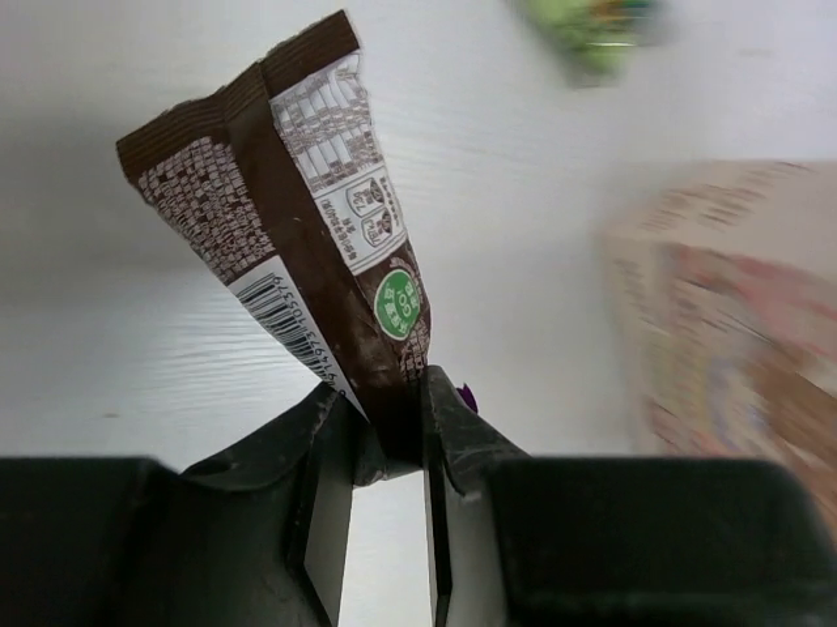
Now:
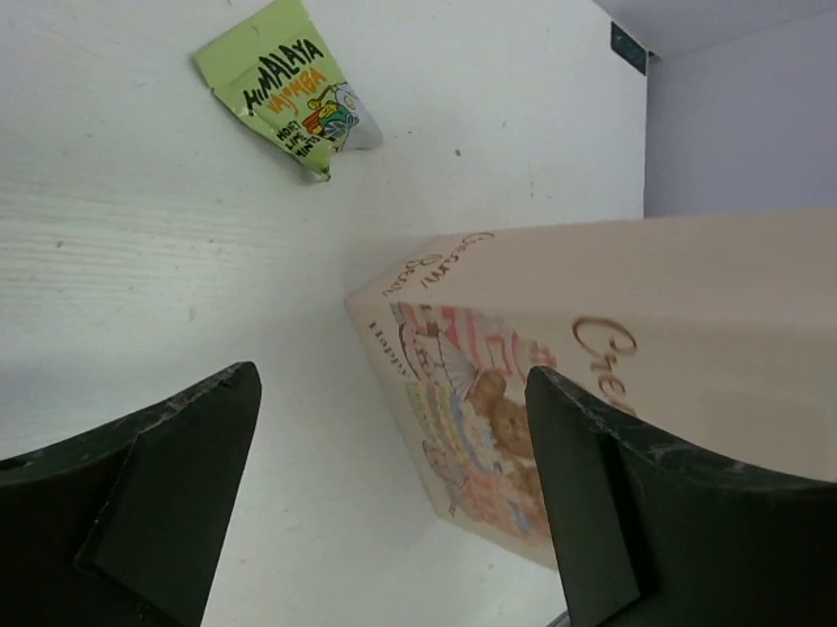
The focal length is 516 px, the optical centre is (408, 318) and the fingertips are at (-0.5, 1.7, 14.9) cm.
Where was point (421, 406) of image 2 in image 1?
[658, 360]
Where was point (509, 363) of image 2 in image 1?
[829, 339]
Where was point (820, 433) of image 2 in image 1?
out of view
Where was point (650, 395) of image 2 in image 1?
out of view
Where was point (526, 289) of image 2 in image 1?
out of view
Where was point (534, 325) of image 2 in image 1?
out of view
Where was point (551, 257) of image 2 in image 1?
out of view
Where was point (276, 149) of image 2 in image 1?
[547, 41]
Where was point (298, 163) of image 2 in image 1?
[570, 61]
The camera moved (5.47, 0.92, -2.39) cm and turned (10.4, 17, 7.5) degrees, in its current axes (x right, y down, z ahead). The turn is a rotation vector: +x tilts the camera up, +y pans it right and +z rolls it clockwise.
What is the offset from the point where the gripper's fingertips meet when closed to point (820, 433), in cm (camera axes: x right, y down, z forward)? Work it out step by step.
Match in image 1: out of view, so can't triangulate
Depth by eye: about 17.7 cm
Right of the camera: about 14.4 cm
Down from the camera: about 4.0 cm
Offset = (right, down, depth) - fingertips = (14.4, 4.0, 17.7) - (-0.5, 1.7, 14.9) = (14.9, 2.3, 2.8) cm
Between the fingers? no
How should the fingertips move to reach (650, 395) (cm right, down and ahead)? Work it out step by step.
Match in image 1: out of view, so can't triangulate
Depth by eye: about 21.7 cm
Right of the camera = (x - centre x) * depth / focal length = (650 - 408) * 21.7 / 516 = 10.2 cm
Down from the camera = (y - centre y) * depth / focal length = (395 - 318) * 21.7 / 516 = 3.2 cm
Offset = (right, down, depth) - fingertips = (10.2, 3.2, 21.7) - (-0.5, 1.7, 14.9) = (10.7, 1.5, 6.8) cm
Between the fingers? no
